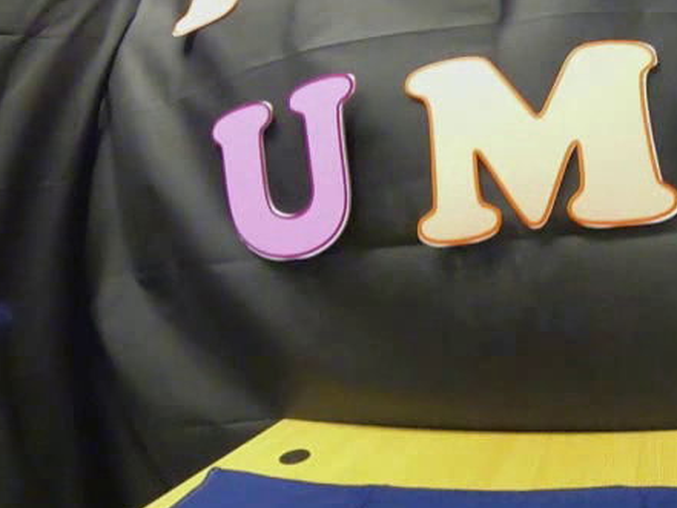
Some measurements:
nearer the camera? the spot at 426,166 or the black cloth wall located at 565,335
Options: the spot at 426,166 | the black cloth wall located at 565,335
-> the black cloth wall located at 565,335
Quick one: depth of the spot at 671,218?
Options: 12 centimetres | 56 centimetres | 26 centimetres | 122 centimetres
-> 56 centimetres
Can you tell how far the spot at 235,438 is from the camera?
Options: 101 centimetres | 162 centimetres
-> 101 centimetres
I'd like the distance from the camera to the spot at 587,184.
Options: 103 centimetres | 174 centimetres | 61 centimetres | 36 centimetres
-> 61 centimetres
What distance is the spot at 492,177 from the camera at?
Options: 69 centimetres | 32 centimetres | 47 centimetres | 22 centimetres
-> 69 centimetres
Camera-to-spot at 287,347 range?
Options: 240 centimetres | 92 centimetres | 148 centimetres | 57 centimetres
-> 92 centimetres
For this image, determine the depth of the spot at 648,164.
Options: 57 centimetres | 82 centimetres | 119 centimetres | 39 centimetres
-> 57 centimetres
